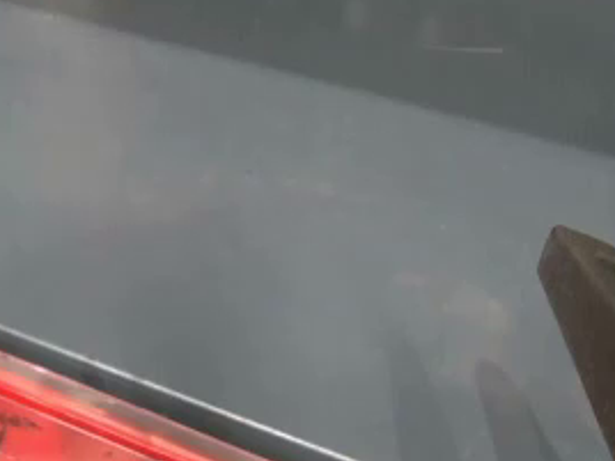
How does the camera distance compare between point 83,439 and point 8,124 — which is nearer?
point 83,439

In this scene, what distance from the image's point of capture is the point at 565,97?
0.876ft

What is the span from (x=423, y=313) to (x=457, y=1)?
0.518 feet

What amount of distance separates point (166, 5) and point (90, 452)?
17.6 centimetres

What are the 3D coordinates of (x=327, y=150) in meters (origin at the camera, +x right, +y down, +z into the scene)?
(0.005, -0.024, 0.236)

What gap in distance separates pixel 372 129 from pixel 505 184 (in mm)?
44

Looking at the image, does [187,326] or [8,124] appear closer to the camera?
[187,326]

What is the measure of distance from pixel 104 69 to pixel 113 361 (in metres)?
0.118

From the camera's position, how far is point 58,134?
228 mm

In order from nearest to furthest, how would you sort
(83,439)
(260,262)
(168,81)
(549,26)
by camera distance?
1. (83,439)
2. (260,262)
3. (168,81)
4. (549,26)

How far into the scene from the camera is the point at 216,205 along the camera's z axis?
21.4 cm

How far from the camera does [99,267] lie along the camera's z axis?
0.195 m

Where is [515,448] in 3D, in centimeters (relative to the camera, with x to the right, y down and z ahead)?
(4.6, 4.9, 17.3)

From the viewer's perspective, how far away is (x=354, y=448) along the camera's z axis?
168 millimetres

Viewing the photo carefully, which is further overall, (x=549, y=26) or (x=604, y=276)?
(x=549, y=26)

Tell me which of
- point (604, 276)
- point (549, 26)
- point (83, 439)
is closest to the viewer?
point (604, 276)

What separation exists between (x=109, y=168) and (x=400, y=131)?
92 mm

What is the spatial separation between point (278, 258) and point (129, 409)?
5.9 cm

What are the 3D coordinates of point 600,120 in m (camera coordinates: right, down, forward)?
(0.093, -0.035, 0.260)

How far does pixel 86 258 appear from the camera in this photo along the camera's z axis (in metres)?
0.196

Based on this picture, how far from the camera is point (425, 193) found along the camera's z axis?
0.743ft

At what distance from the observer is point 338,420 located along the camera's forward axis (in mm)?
172

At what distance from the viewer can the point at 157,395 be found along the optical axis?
0.561 feet
